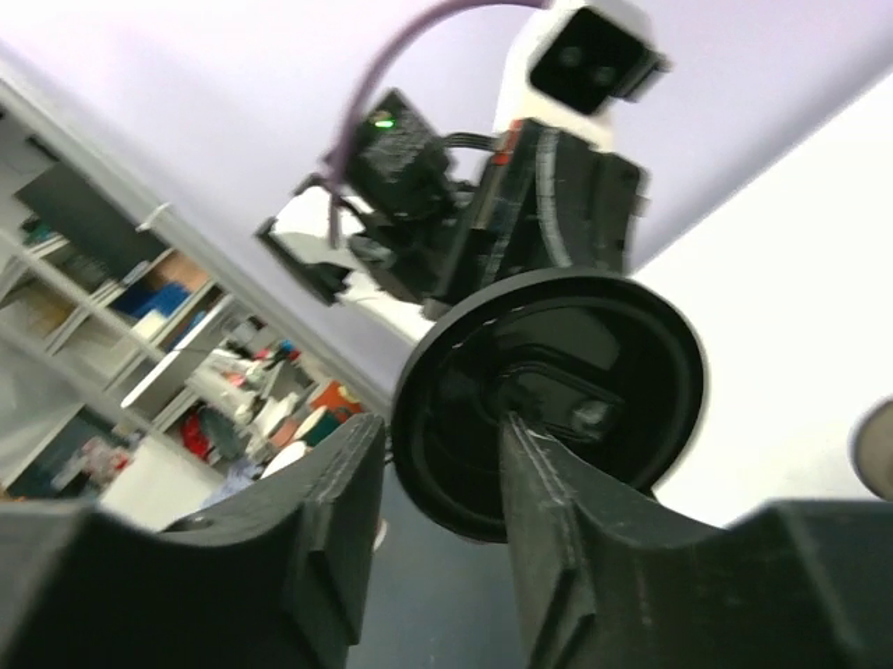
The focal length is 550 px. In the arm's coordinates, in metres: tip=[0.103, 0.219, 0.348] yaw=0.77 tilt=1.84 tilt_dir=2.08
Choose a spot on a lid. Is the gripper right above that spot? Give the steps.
Lid: pixel (551, 397)
Where the gripper would land: (442, 409)
Gap right in the picture ≈ 0.023 m
Gap up in the picture ≈ 0.005 m
Picture right, in the arm's axes = (cos(yaw), sin(yaw)) = (cos(0.77), sin(0.77)) = (0.718, 0.696)
Picture up, in the arm's axes = (-sin(yaw), cos(yaw)) = (-0.696, 0.718)
Move = gap right · picture right + gap up · picture up = 0.023 · (0.718, 0.696) + 0.005 · (-0.696, 0.718) = (0.013, 0.020) m
Target = tip + move = (0.103, 0.219) + (0.013, 0.020) = (0.116, 0.239) m
Length of the move = √(0.013² + 0.020²) = 0.024 m
Lined up (within 0.02 m)? 0.024 ≥ 0.02, so no
